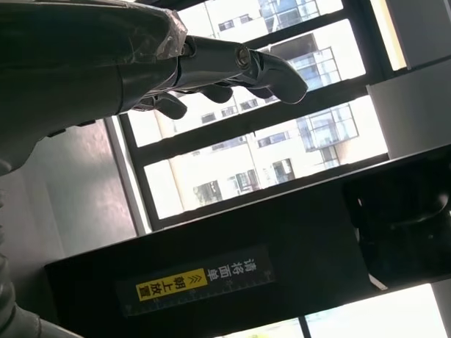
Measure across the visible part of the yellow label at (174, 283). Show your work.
Physical span ≈ 8.2 cm
Endpoints: (137, 293), (205, 276)
Span in pixels = sqrt((205 - 137)^2 + (293 - 276)^2) = 70 px
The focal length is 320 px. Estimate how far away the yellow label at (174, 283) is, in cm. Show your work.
Depth = focal length * physical span / span in pixels = 320 * 8.2 / 70 = 37.5 cm
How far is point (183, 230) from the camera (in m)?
0.363
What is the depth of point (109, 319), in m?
0.368
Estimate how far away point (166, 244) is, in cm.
36.6
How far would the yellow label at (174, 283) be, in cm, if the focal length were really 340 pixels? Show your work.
Depth = focal length * physical span / span in pixels = 340 * 8.2 / 70 = 39.8 cm
